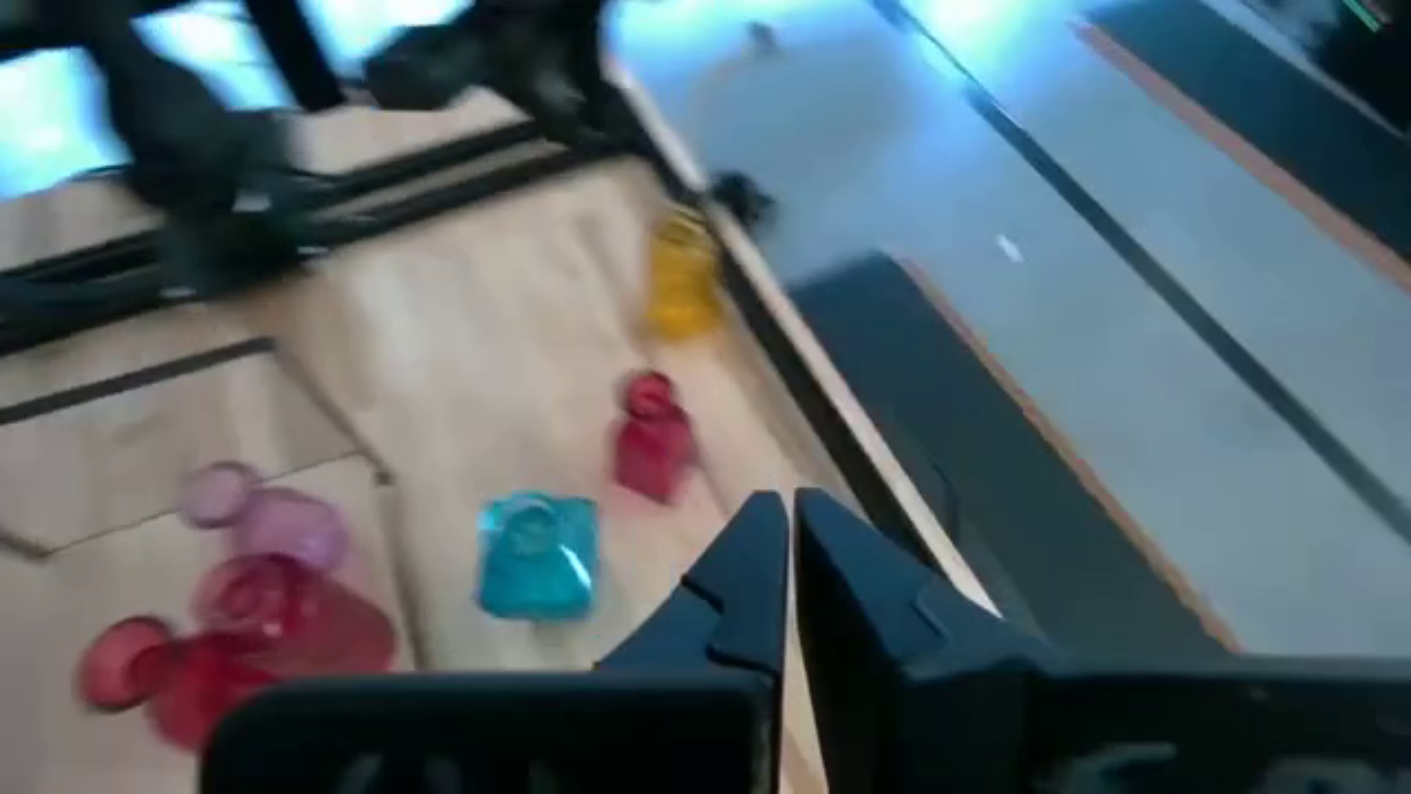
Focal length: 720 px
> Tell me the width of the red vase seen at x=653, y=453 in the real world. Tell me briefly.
The red vase seen at x=653, y=453 is roughly 5.1 cm across.
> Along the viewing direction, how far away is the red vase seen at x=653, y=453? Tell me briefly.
Along the camera's viewing axis, the red vase seen at x=653, y=453 is 48.3 cm out.
